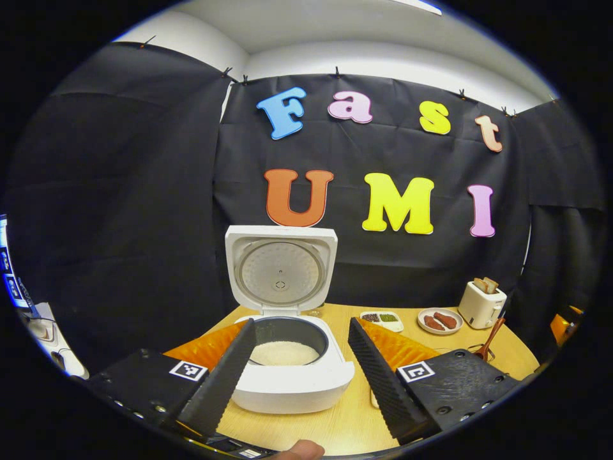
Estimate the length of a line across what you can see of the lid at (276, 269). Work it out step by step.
Real size ≈ 22.1 cm
Edge pixels: (228, 269), (333, 271)
Size in pixels = √((333 - 228)² + (271 - 269)²) = 105 px
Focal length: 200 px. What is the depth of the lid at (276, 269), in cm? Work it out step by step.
Depth = focal length × real size / size in pixels = 200 × 22.1 / 105 = 42.1 cm
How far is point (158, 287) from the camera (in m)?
0.620
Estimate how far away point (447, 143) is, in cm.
70.6
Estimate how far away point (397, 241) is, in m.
0.822
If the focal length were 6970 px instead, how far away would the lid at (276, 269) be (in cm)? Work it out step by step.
Depth = focal length × real size / size in pixels = 6970 × 22.1 / 105 = 1467.0 cm
